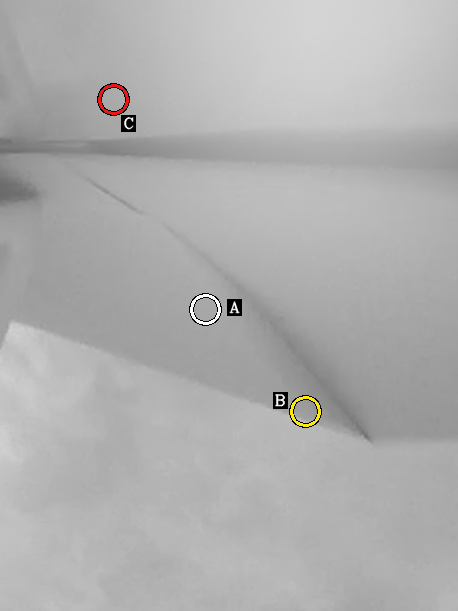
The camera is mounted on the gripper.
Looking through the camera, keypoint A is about 5.5 inches away.
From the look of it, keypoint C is 4.5 inches from the camera.
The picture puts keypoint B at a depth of 5.9 inches.
